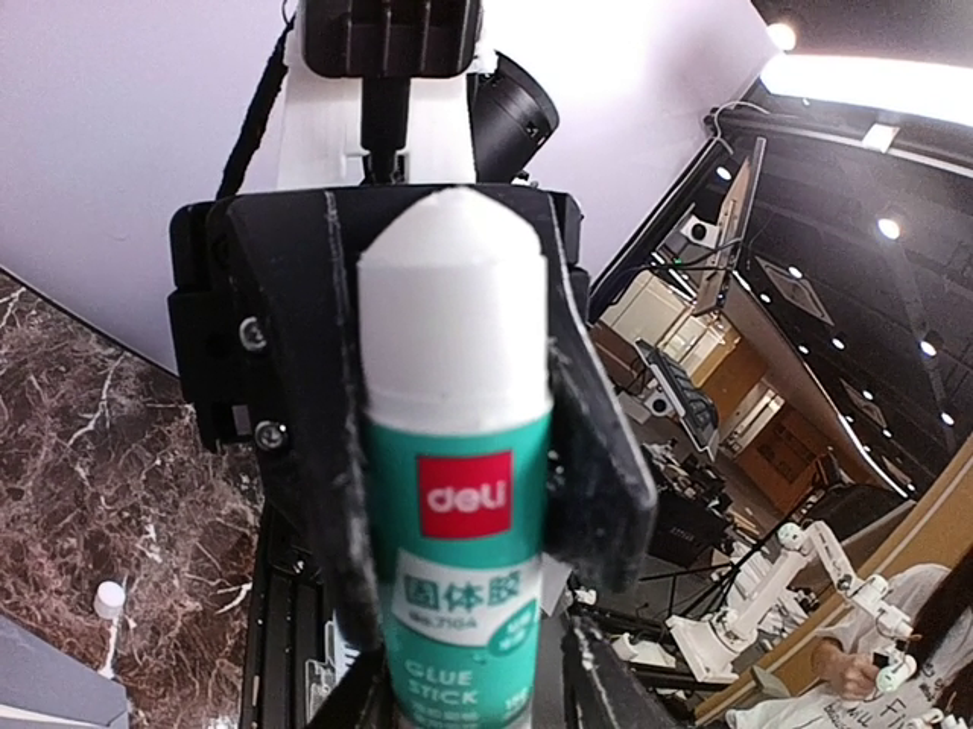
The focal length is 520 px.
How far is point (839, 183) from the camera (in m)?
2.779
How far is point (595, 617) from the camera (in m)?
0.754
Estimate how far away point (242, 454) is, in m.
0.589
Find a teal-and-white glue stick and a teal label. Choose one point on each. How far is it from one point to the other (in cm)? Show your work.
Teal-and-white glue stick: pixel (453, 274), depth ≈ 4.8 cm
Teal label: pixel (453, 501), depth ≈ 5.2 cm
Offset across the image ≈ 2.2 cm
Depth offset = 5.2 - 4.8 = 0.4 cm
Distance = sqrt(offset across the image^2 + depth offset^2) = sqrt(2.2^2 + 0.4^2) = 2.2 cm
